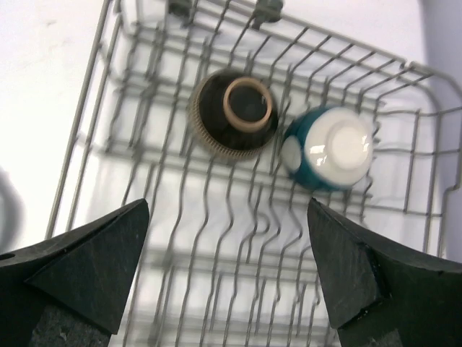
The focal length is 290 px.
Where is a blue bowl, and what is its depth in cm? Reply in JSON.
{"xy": [326, 151], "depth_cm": 32.4}
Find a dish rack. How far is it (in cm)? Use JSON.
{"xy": [227, 277], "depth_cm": 35.1}
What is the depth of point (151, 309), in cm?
32.6
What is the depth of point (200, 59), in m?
0.354
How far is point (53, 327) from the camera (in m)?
0.075
